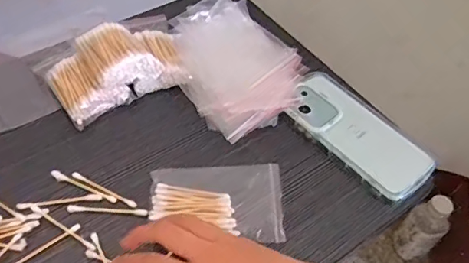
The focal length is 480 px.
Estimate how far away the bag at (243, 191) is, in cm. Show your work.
Edges: (151, 194), (281, 188)
Physical span ≈ 12.1 cm
Span in pixels = √((281 - 151)² + (194 - 188)²) = 130 px
Depth = focal length × physical span / span in pixels = 480 × 12.1 / 130 = 44.7 cm
